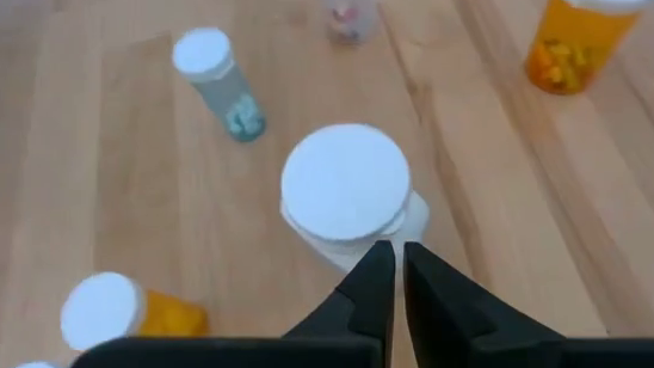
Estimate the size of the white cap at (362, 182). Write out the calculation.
True span ≈ 3.8 cm
Edges: (282, 182), (409, 182)
Span in pixels = 409 − 282 = 127 px
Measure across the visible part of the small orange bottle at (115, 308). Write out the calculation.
True span ≈ 4.5 cm
Edges: (61, 315), (182, 300)
Span in pixels = √((182 − 61)² + (315 − 300)²) = 122 px
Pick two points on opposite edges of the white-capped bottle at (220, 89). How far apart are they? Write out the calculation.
True span ≈ 6.3 cm
Edges: (191, 31), (246, 141)
Span in pixels = √((246 − 191)² + (141 − 31)²) = 123 px
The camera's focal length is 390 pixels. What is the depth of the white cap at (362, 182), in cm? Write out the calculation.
Distance from the camera = focal length × true span ÷ span in pixels = 390 × 3.8 ÷ 127 = 11.7 cm
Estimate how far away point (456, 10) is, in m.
0.25
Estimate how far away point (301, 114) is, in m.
0.23
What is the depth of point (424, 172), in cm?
20.4
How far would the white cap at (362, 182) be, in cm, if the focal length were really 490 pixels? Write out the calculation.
Distance from the camera = focal length × true span ÷ span in pixels = 490 × 3.8 ÷ 127 = 14.7 cm
